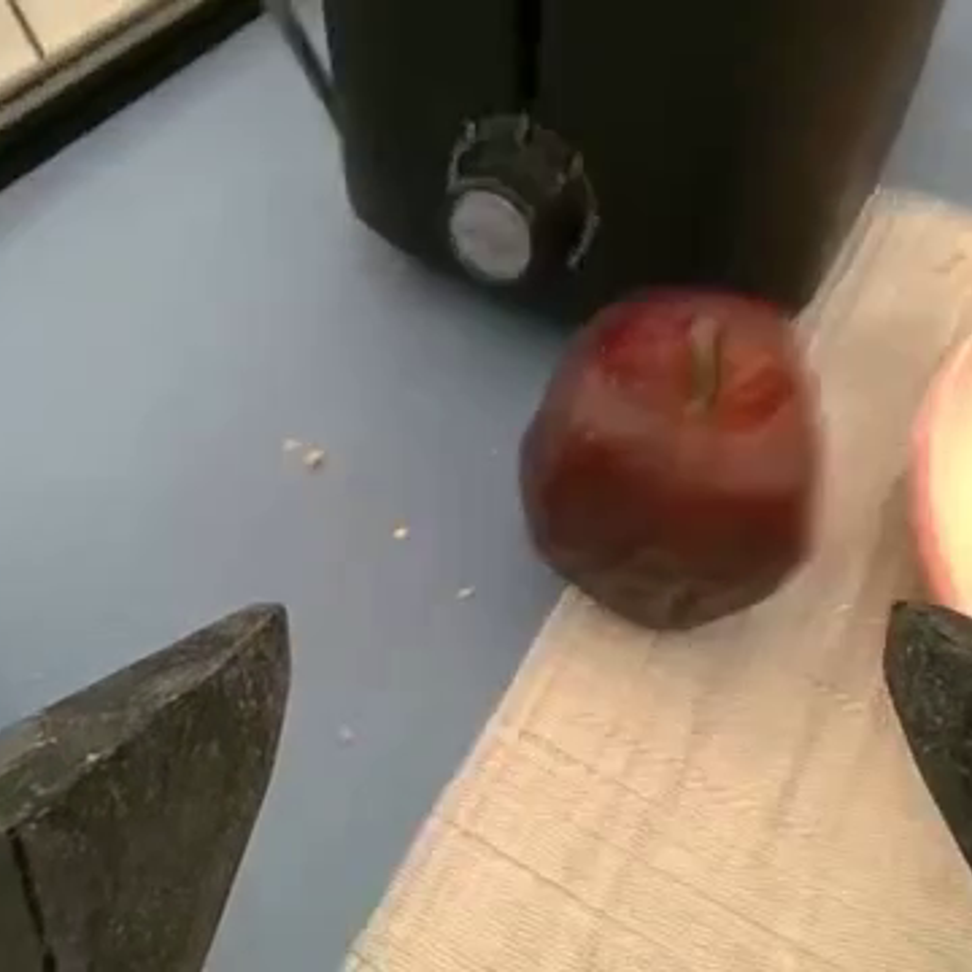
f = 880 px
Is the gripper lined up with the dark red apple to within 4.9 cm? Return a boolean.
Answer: True
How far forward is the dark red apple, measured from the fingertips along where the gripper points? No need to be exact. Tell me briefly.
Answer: The approach-axis offset between the TCP and the dark red apple is 5 cm.
